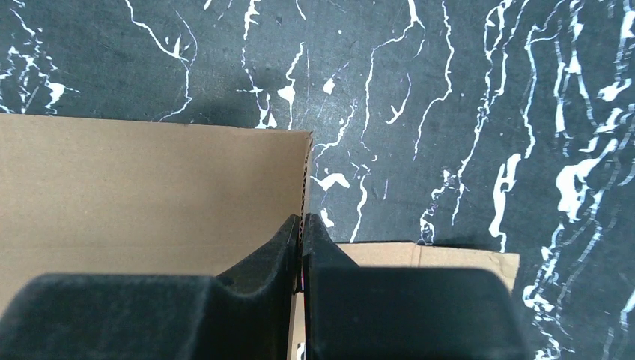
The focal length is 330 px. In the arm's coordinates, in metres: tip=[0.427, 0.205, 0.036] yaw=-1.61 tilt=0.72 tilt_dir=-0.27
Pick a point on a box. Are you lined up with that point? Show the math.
Box: at (135, 198)
Spot straight below the gripper: (294, 210)
Error right in the image ~ -0.075 m
Error up in the image ~ 0.010 m
Image right, in the arm's axes = (cos(yaw), sin(yaw)) = (cos(-1.61), sin(-1.61)) = (-0.039, -0.999)
Image up, in the arm's axes = (-sin(yaw), cos(yaw)) = (0.999, -0.039)
Move = error right * image right + error up * image up = -0.075 * (-0.039, -0.999) + 0.010 * (0.999, -0.039) = (0.013, 0.075) m
Goal = tip + move = (0.427, 0.205) + (0.013, 0.075) = (0.440, 0.280) m
Length of the move = sqrt(0.013**2 + 0.075**2) = 0.076 m
Lined up (within 0.02 m)? 0.076 >= 0.02, so no
